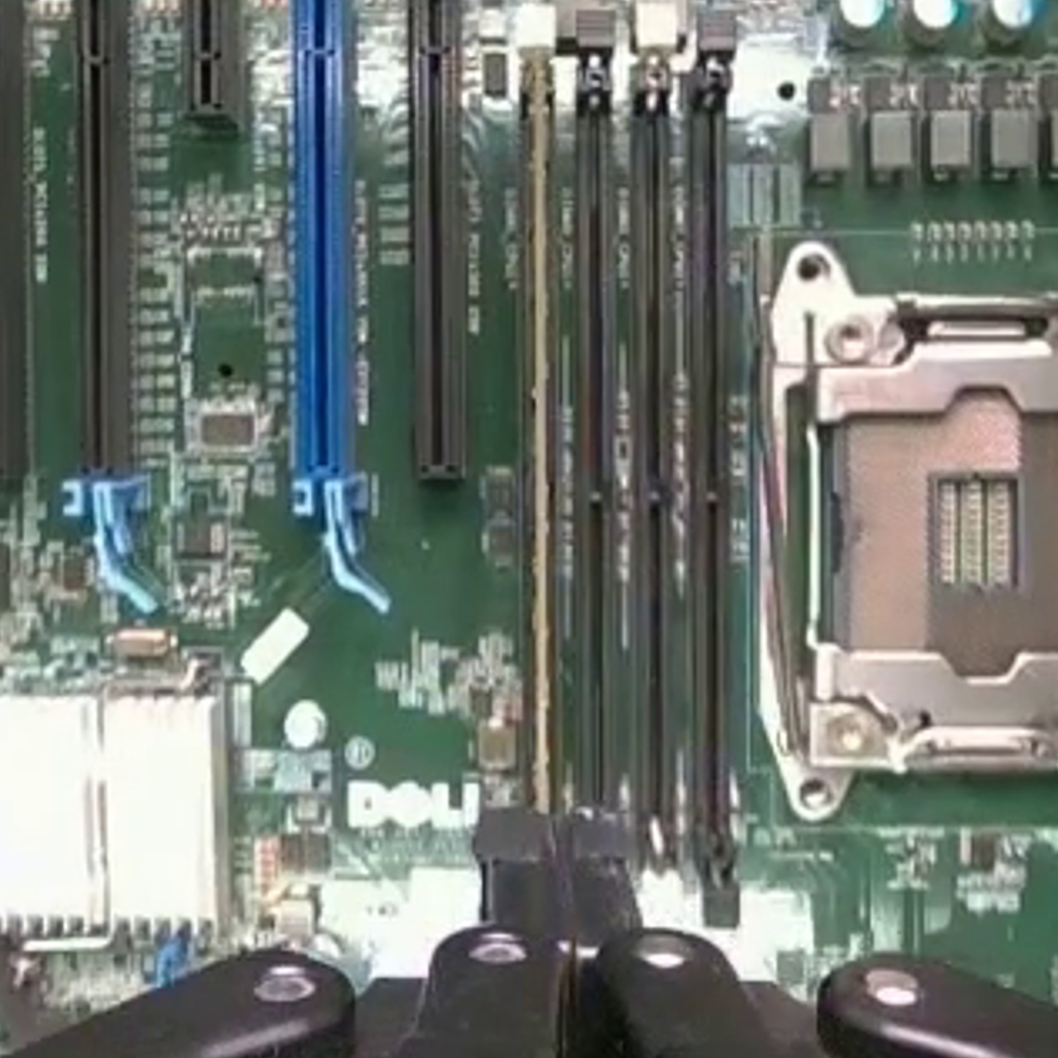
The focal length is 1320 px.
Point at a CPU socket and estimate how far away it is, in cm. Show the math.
Position in the image: (979, 477)
Endpoints: (979, 299), (979, 771)
Size in the image = 771 − 299 = 472 px
True size ≈ 8.2 cm
Depth = focal length × true size / size in the image = 1320 × 8.2 / 472 = 22.9 cm
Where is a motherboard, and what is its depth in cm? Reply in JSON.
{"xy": [584, 215], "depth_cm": 23.6}
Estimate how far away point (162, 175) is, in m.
0.243
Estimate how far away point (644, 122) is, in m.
0.233
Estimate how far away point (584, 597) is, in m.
0.236
